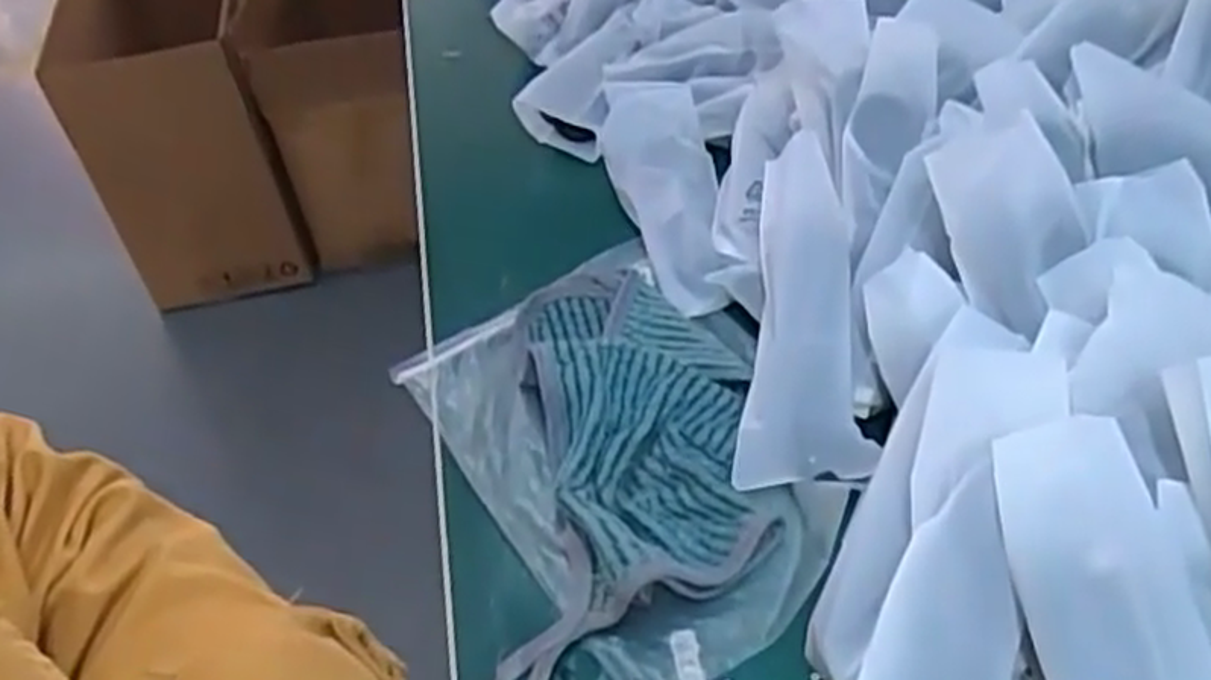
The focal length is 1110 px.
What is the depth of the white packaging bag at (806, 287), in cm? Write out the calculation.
Edges: (808, 129), (770, 485)
Physical size ≈ 15.5 cm
Size in pixels = √((808 - 770)² + (485 - 129)²) = 358 px
Depth = focal length × physical size / size in pixels = 1110 × 15.5 / 358 = 48.1 cm
